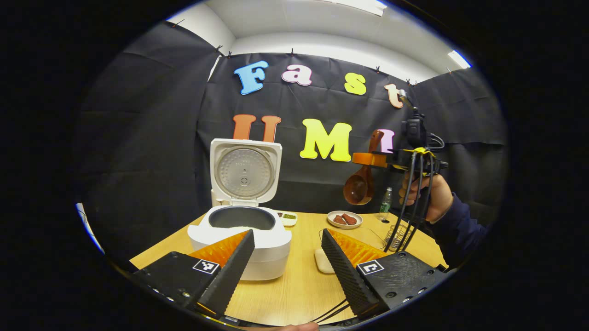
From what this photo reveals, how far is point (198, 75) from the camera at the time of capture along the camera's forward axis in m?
0.611

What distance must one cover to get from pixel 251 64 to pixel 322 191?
3.760ft

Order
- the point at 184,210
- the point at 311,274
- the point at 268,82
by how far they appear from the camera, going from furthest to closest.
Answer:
the point at 268,82 → the point at 184,210 → the point at 311,274

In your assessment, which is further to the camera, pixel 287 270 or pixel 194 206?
pixel 194 206

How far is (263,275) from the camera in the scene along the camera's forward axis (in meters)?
0.221

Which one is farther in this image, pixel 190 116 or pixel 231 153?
pixel 190 116

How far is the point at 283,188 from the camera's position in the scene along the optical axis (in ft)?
2.813

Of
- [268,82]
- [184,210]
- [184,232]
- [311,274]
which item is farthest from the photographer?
[268,82]

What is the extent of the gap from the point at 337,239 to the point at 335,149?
2.665 feet

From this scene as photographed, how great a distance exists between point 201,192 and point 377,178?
45.72 inches

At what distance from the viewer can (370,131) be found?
878 millimetres

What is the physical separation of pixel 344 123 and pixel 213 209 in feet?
2.910

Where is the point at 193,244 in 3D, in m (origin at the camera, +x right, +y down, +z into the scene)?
(-0.172, 0.151, 0.175)

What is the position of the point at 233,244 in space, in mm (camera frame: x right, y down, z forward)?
(-53, 77, 105)

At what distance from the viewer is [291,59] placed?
2.667ft

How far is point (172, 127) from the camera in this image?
0.563 metres

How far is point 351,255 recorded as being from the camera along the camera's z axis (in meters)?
0.085

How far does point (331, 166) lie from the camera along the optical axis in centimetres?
87.2

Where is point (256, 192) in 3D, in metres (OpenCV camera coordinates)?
(-0.125, 0.096, 0.468)

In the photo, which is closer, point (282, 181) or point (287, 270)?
point (287, 270)

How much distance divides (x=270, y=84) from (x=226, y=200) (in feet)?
2.783

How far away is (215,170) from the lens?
15.92 inches

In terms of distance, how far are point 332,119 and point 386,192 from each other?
0.601 m
